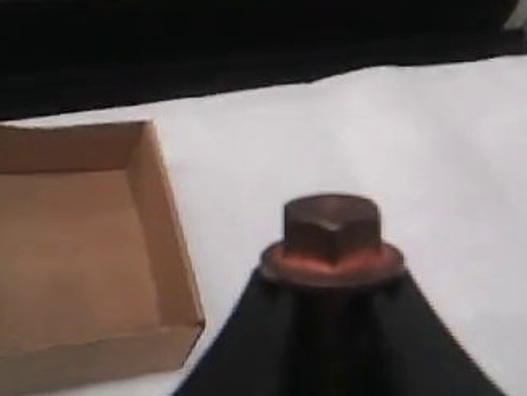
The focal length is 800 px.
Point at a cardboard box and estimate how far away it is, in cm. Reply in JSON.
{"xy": [44, 277], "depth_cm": 47.6}
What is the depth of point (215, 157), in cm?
59.6
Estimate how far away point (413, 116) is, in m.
0.72
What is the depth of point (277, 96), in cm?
66.7
